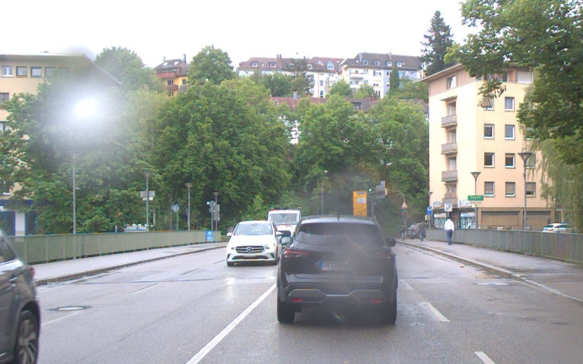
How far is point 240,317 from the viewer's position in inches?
499

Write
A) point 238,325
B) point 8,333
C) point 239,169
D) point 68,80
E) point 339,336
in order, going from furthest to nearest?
point 239,169 → point 68,80 → point 238,325 → point 339,336 → point 8,333

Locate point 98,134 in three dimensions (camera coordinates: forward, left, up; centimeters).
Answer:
(7050, 1676, 385)

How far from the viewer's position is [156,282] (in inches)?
835

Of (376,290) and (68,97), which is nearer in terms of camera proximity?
(376,290)

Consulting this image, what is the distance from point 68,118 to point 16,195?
17.4 meters

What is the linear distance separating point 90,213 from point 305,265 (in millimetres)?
56842

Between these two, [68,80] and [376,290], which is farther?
[68,80]

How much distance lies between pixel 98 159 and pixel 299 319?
5696cm

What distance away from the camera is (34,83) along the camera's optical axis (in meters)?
82.0

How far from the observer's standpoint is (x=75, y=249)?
33282 millimetres

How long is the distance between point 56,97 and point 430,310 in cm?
5886

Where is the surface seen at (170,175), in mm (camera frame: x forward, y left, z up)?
(78065, 11772, 573)

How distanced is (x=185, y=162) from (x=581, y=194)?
38.1 m

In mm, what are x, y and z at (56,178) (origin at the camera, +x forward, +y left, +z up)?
(64483, 18629, 227)

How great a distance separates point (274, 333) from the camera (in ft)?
35.6

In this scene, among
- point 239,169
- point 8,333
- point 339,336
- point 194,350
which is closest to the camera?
point 8,333

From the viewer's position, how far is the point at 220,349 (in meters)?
9.68

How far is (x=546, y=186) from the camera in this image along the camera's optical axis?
68.4 meters

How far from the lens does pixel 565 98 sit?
2674cm

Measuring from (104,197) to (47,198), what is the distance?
14.3ft

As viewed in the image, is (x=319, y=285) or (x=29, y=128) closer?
(x=319, y=285)

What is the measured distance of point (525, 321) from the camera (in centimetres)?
1199
